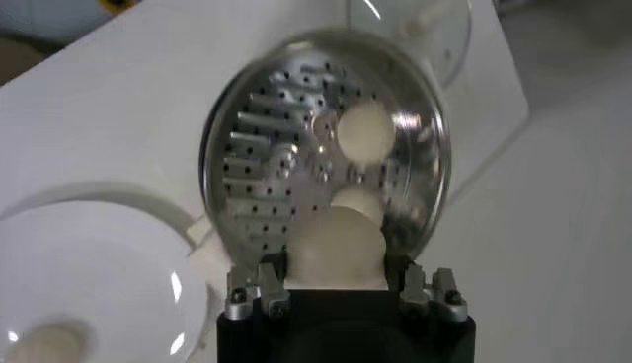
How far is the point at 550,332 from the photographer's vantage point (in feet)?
1.418

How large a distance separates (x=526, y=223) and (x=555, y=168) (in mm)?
148

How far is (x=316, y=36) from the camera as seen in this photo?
31.7 cm

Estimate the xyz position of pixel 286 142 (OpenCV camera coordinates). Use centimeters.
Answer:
(-3.9, -4.9, 38.9)

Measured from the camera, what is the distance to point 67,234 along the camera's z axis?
426 millimetres

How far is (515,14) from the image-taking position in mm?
1382

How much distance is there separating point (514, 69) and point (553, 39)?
45.9 cm

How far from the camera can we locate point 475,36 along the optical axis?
2.182 ft

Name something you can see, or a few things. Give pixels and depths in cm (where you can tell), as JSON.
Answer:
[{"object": "held baozi", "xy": [336, 252]}, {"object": "perforated tray", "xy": [266, 158], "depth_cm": 38.3}]

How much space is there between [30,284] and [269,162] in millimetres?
358

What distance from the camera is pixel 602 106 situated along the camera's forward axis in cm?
67.4

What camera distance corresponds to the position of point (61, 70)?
40.7 cm

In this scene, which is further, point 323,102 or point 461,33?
point 461,33

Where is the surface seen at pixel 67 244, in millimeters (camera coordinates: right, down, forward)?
(-338, 82, 430)

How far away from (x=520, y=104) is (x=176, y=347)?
0.863 meters

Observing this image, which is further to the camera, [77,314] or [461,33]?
[461,33]

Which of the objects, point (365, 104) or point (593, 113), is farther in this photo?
point (593, 113)

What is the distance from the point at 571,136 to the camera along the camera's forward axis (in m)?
0.657
